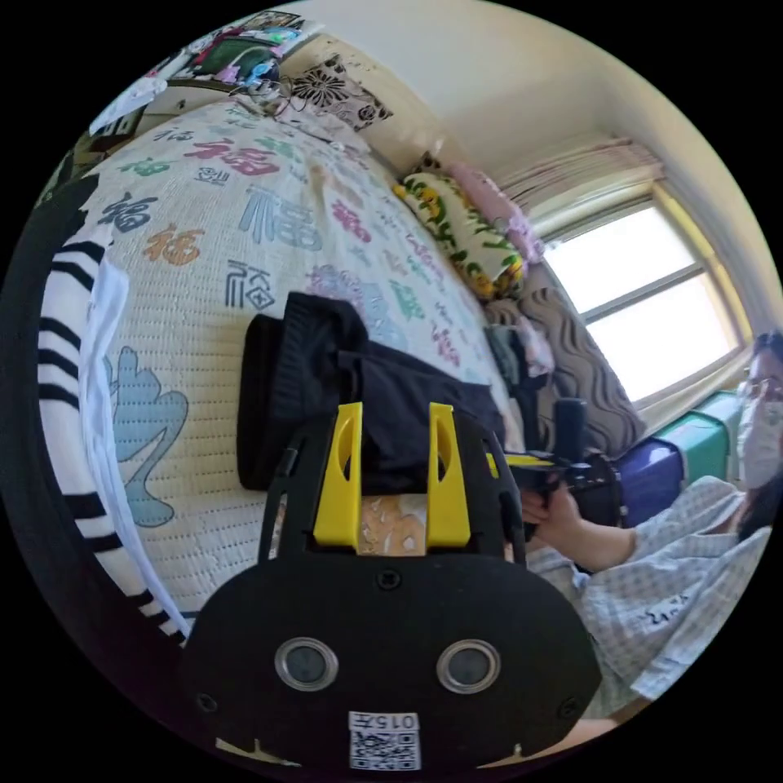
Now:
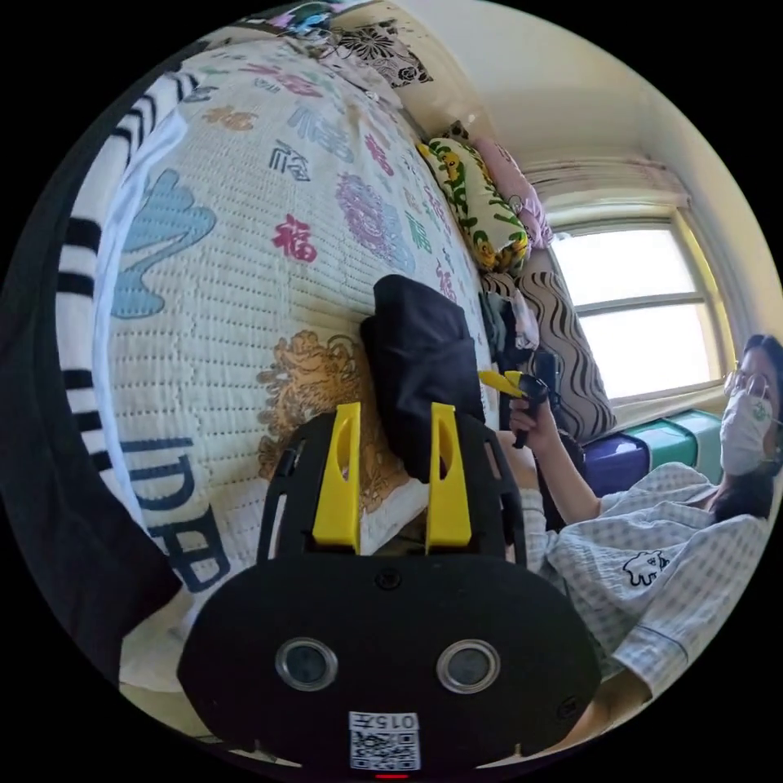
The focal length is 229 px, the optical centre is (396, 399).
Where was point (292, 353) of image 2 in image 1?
hidden
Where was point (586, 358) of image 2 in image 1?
[603, 368]
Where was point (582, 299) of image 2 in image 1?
[587, 306]
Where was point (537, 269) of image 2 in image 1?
[536, 286]
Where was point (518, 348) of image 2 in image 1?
[533, 377]
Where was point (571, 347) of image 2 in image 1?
[586, 361]
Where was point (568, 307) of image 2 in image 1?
[575, 319]
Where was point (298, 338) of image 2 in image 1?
hidden
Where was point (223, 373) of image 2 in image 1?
[239, 553]
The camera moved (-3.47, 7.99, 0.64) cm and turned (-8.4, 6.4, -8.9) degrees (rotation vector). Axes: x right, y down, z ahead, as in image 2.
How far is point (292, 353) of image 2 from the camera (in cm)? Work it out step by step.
In image 1: hidden, so can't triangulate
Depth by eye ≈ 14.3 cm
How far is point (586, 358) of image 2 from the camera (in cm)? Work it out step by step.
In image 1: (603, 368)
Lens distortion: too large to triangulate
Depth by eye ≈ 90.5 cm
